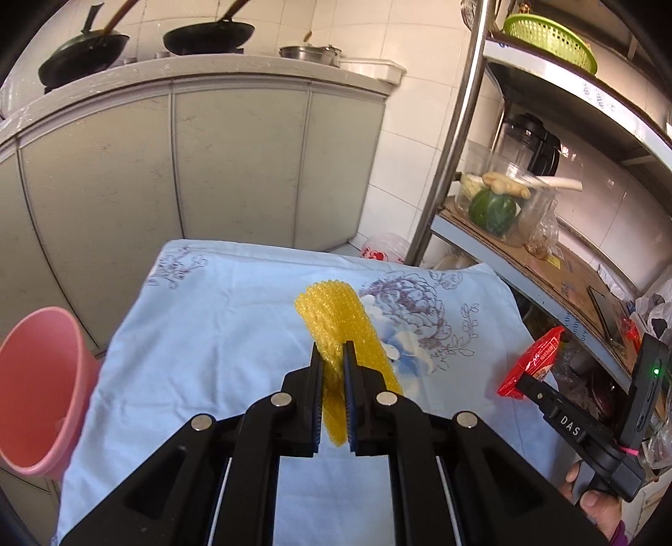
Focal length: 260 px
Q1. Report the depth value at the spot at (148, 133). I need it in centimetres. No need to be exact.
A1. Around 39 cm

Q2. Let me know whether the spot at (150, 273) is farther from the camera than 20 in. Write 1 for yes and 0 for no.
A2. 0

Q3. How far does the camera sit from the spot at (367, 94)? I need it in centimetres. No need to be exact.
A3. Around 74 cm

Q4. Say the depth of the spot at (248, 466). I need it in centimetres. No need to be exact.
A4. Around 5 cm

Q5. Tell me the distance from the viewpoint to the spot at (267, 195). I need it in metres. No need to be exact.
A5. Around 0.75 m

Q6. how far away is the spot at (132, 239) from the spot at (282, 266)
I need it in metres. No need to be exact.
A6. Around 0.49 m

